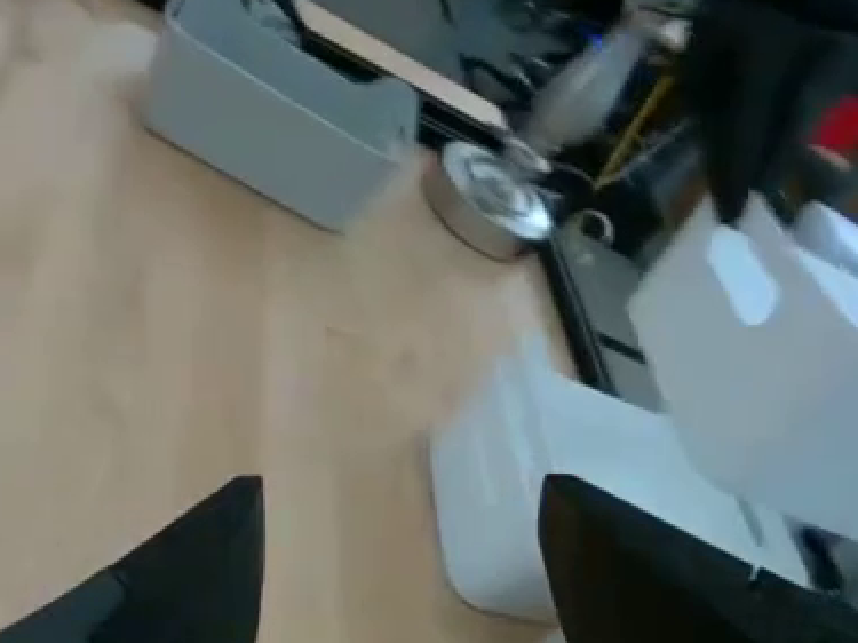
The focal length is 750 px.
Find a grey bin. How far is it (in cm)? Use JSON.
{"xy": [305, 131], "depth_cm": 50.4}
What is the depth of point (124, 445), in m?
0.364
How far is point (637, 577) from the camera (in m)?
0.079
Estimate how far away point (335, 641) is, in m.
0.359
